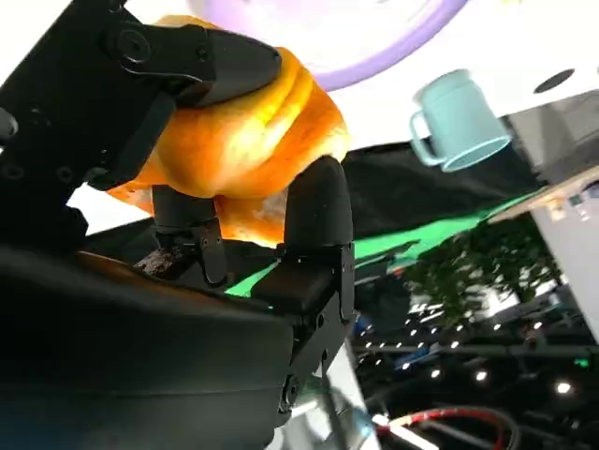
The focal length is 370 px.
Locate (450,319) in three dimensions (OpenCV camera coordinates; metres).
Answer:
(1.788, 1.075, 4.341)

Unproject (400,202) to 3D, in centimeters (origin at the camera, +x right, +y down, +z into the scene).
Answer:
(23.9, -6.2, 87.7)

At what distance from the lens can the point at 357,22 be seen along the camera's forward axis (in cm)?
27.7

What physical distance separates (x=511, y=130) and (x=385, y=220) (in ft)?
1.441

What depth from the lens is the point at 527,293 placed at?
3963 millimetres

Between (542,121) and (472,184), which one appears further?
(542,121)

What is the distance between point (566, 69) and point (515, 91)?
0.233 feet

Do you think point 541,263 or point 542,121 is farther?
point 541,263

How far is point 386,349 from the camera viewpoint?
5867mm

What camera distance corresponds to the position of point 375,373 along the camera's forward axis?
5.815 meters

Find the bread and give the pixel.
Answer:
(243, 142)

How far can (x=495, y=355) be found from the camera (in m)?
5.183

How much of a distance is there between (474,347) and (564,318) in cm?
125.8

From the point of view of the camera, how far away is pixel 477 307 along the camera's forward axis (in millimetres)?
3969

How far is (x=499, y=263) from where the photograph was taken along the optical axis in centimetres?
365.8

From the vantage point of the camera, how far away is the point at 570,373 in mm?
4409

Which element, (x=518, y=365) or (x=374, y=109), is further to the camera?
(x=518, y=365)

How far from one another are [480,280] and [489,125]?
3866 mm
